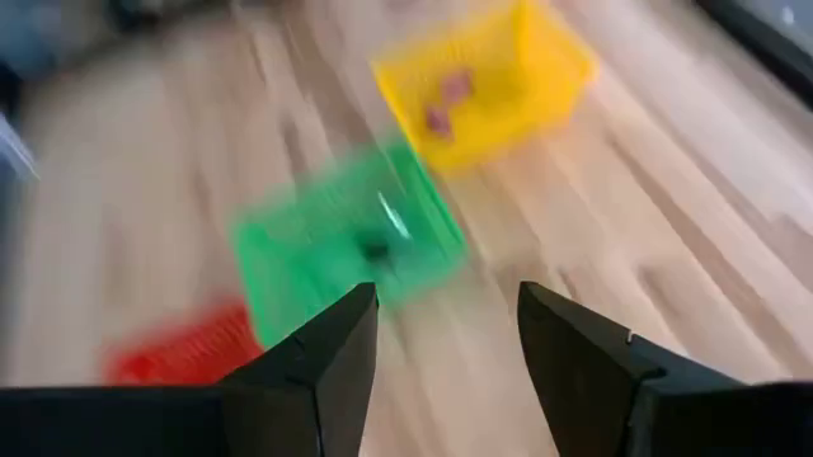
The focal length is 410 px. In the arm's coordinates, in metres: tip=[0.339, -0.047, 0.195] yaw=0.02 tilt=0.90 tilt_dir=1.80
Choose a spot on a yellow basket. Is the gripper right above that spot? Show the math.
Yellow basket: at (524, 61)
Spot straight below the gripper: (505, 394)
Error right in the image ~ 0.050 m
Error up in the image ~ 0.294 m
Image right, in the arm's axes = (cos(yaw), sin(yaw)) = (cos(0.02), sin(0.02)) = (1.000, 0.020)
Image up, in the arm's axes = (-sin(yaw), cos(yaw)) = (-0.020, 1.000)
Move = error right * image right + error up * image up = 0.050 * (1.000, 0.020) + 0.294 * (-0.020, 1.000) = (0.044, 0.295) m
Target = tip + move = (0.339, -0.047) + (0.044, 0.295) = (0.383, 0.248) m
Length of the move = sqrt(0.044**2 + 0.295**2) = 0.298 m
Lined up (within 0.02 m)? 0.298 >= 0.02, so no
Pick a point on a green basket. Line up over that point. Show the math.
Green basket: at (362, 229)
Spot straight below the gripper: (505, 394)
Error right in the image ~ -0.107 m
Error up in the image ~ 0.137 m
Image right, in the arm's axes = (cos(yaw), sin(yaw)) = (cos(0.02), sin(0.02)) = (1.000, 0.020)
Image up, in the arm's axes = (-sin(yaw), cos(yaw)) = (-0.020, 1.000)
Move = error right * image right + error up * image up = -0.107 * (1.000, 0.020) + 0.137 * (-0.020, 1.000) = (-0.110, 0.135) m
Target = tip + move = (0.339, -0.047) + (-0.110, 0.135) = (0.229, 0.088) m
Length of the move = sqrt((-0.110)**2 + 0.135**2) = 0.174 m
Lined up before the move (within 0.02 m)? 0.174 >= 0.02, so no
